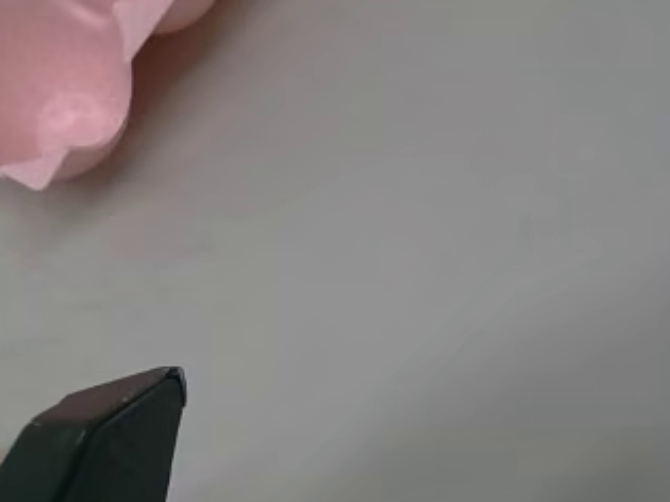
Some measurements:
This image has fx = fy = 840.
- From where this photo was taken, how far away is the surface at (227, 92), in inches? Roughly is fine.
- That's 8 in.
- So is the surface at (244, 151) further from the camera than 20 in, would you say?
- no
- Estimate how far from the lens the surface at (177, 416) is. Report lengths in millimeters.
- 100 mm from the camera.
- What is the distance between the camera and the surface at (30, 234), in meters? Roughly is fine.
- Around 0.20 m.
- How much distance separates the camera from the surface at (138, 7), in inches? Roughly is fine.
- Its depth is about 8 in.
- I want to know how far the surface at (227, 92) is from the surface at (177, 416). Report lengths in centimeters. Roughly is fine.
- They're about 12 cm apart.
